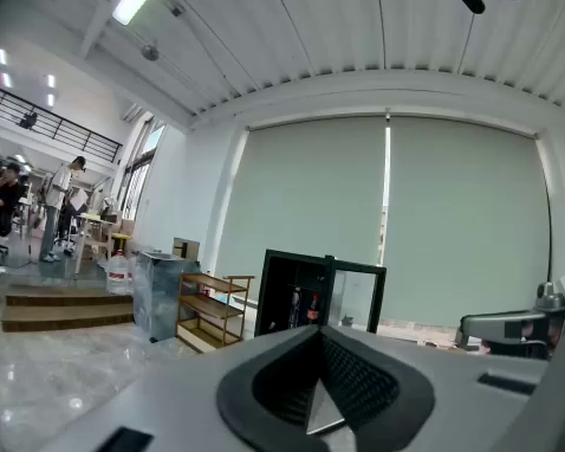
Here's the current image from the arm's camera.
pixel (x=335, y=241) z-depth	1.5 meters
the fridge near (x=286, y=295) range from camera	1.1 meters
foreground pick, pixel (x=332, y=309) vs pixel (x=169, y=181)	pixel (x=332, y=309)
